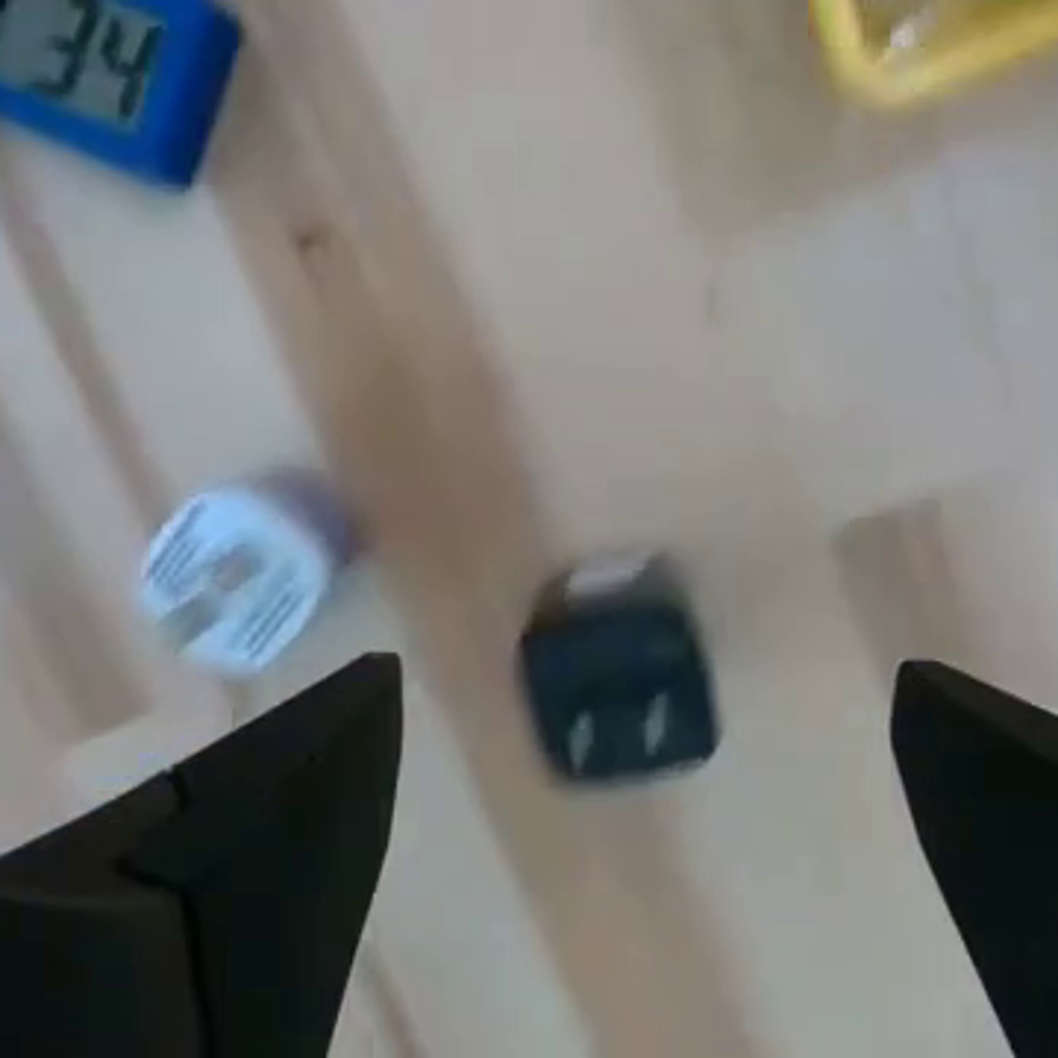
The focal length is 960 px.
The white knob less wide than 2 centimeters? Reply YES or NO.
NO
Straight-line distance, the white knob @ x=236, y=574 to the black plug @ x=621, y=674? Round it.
7 centimeters
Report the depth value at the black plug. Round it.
16 centimeters
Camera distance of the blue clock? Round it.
17 centimeters
